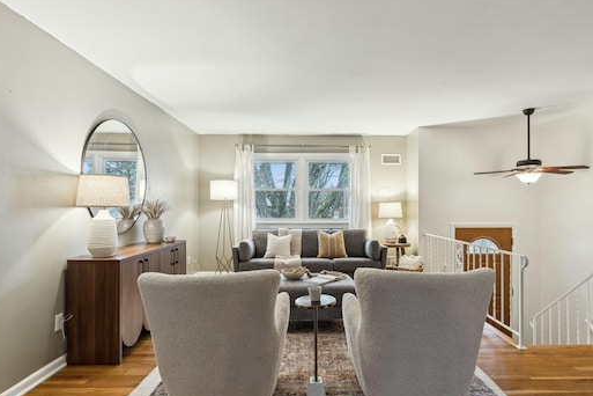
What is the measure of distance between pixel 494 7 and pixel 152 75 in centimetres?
289

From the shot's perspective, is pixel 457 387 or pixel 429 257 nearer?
pixel 457 387

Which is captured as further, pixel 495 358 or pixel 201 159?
pixel 201 159

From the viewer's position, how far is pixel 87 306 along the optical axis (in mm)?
3011

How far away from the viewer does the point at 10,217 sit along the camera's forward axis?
99.8 inches

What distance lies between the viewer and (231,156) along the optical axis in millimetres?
6613

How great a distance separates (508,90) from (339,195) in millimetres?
3263

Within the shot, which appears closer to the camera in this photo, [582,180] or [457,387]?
[457,387]

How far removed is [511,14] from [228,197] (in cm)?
457

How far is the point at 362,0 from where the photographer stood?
222 centimetres

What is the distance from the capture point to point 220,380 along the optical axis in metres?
2.01

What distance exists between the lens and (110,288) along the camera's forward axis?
3.00 metres

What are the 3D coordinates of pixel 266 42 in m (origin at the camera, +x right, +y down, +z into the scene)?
(-0.22, -1.15, 2.84)

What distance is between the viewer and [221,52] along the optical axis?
305 cm

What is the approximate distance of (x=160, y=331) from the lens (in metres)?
1.99

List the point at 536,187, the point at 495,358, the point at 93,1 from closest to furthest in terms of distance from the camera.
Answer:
the point at 93,1
the point at 495,358
the point at 536,187

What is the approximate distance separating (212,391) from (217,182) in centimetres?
428

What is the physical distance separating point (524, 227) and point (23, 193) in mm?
6233

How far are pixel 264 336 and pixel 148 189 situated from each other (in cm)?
306

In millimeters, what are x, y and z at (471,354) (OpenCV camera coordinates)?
(923, 826, 1970)

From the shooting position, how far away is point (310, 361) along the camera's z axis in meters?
3.00

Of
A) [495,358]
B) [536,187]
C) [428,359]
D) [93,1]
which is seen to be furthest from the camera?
[536,187]

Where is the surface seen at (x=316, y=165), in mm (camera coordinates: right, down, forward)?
(352, -577, 6652)
